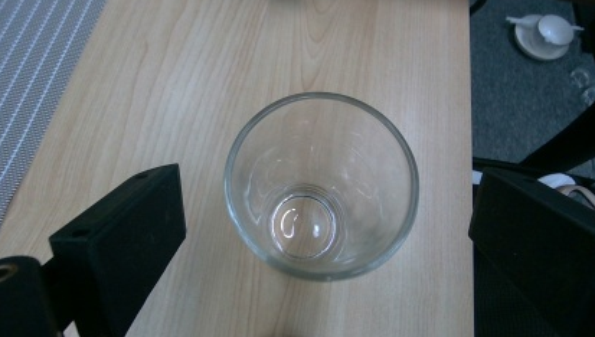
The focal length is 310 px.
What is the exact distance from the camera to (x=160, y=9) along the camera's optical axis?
0.832 feet

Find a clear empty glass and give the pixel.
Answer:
(320, 186)

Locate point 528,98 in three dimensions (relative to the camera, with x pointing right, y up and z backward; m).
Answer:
(0.686, 0.208, -0.921)

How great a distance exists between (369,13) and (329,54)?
5.6 cm

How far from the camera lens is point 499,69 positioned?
3.121ft

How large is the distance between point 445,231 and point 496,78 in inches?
37.14

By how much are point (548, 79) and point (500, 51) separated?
0.163m

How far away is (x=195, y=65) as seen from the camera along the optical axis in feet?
0.782

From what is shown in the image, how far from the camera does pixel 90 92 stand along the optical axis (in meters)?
0.227

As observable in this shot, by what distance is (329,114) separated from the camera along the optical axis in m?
0.123

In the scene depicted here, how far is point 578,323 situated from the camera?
0.207ft

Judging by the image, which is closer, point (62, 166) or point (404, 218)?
point (404, 218)

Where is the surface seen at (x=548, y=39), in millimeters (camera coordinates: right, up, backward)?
(757, 389, -935)

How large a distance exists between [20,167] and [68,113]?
4.7 centimetres

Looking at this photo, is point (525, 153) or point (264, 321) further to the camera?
point (525, 153)

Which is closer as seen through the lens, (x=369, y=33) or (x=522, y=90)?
(x=369, y=33)

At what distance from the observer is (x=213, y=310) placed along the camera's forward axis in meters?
0.186

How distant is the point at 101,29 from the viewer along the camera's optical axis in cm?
24.5
